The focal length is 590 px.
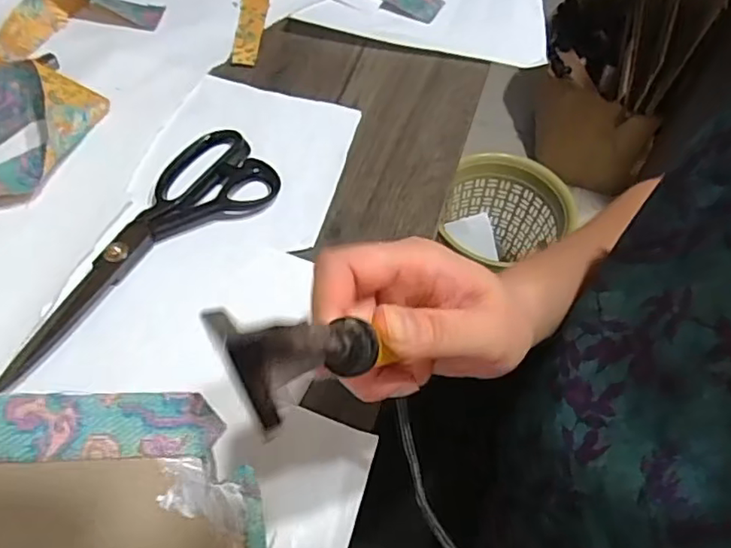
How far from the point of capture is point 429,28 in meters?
0.56

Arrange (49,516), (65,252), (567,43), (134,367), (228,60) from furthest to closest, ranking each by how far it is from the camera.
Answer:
(567,43), (228,60), (65,252), (134,367), (49,516)

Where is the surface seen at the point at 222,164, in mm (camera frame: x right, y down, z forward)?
(-105, -81, 446)

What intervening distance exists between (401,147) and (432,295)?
246mm

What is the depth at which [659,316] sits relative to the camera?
267mm

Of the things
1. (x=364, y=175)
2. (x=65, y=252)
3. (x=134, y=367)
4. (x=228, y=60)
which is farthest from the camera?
(x=228, y=60)

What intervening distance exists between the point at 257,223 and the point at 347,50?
0.21 meters

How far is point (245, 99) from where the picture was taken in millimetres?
492

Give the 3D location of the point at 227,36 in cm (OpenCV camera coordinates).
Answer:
(-12.1, -21.0, 53.8)

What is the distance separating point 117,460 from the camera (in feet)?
0.44

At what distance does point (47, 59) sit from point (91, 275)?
0.23 meters

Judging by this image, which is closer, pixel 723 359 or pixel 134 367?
pixel 723 359

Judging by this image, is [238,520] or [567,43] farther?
[567,43]

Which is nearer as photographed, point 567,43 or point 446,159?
point 446,159

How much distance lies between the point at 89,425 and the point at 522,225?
1.10 m

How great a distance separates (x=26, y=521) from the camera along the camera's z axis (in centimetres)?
12.4

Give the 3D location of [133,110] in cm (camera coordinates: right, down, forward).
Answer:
(-18.3, -13.0, 48.2)

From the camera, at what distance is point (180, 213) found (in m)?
0.42

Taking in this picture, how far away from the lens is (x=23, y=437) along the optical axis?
0.13 meters

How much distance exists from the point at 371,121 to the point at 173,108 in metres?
0.16

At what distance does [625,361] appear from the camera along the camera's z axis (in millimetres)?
274

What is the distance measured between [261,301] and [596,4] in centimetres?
131.5

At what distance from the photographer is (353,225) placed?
0.43 metres
